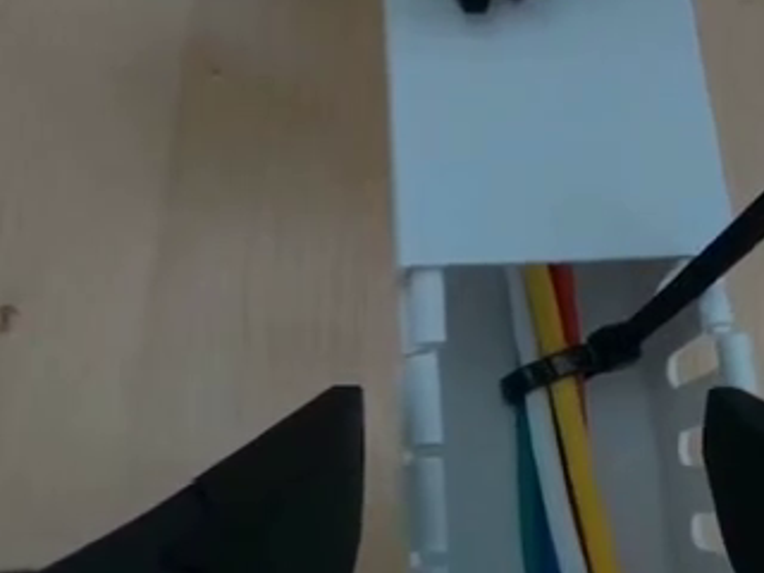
- Are my finger tips less than 30 mm off from the white slotted channel at (438, 450)?
- Yes.
- Estimate the gripper-frame move that brings the fingertips to the white cover at (547, 118). [mm]
- 4 mm right, 38 mm up, 23 mm forward.
